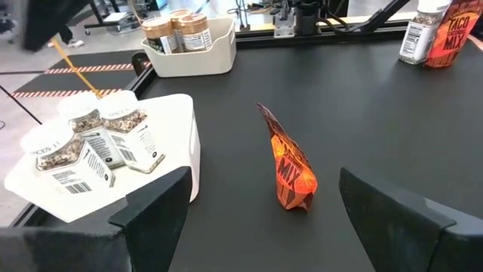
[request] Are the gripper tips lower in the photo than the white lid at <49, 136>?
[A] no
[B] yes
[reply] [B]
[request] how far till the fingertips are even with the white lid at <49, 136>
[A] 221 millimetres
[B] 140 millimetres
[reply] [B]
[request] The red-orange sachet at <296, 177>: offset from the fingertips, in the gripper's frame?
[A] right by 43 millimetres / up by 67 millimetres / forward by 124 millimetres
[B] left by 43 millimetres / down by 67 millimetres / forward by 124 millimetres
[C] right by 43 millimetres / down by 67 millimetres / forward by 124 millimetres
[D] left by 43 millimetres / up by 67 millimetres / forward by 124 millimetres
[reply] [C]
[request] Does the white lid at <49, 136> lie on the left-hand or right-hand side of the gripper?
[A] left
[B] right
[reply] [A]
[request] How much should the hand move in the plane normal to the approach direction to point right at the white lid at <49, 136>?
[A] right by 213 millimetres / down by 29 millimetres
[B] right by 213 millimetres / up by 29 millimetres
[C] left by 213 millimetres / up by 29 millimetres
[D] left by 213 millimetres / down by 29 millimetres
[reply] [D]
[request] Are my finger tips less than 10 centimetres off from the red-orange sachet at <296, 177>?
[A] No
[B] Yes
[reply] [A]
